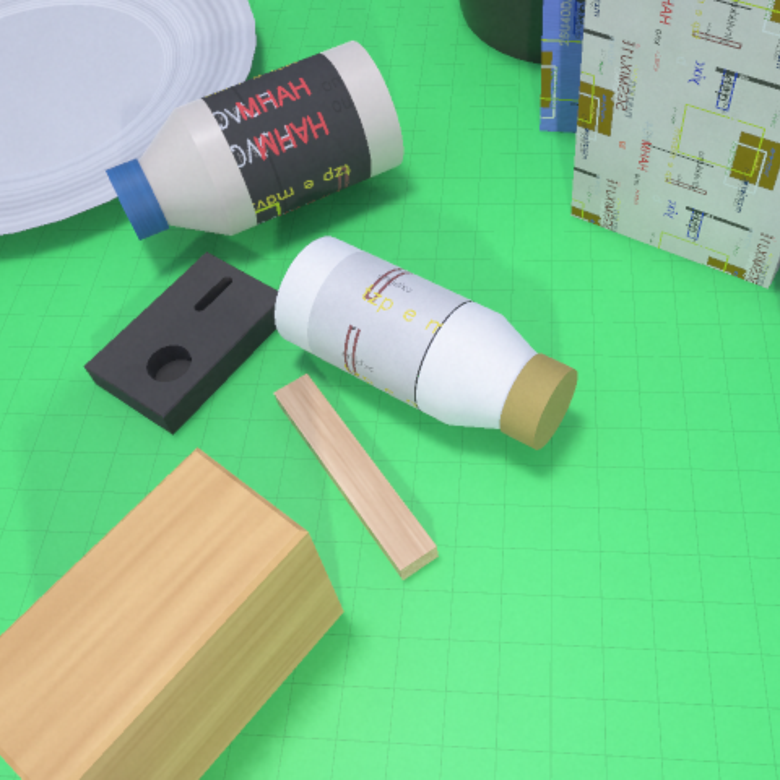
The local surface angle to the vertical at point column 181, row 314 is 90°.
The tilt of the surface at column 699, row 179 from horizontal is 90°.
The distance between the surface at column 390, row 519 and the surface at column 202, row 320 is 112 mm.
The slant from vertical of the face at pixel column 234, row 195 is 13°.
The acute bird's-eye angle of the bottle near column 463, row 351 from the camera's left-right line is 35°.
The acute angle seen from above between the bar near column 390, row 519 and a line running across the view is 57°.
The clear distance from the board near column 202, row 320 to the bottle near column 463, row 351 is 14 mm.
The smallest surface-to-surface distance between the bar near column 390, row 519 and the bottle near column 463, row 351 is 7 mm.
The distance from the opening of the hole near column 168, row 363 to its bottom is 9 mm.
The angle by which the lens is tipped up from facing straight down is 35°.
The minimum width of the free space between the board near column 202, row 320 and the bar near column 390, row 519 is 24 mm.
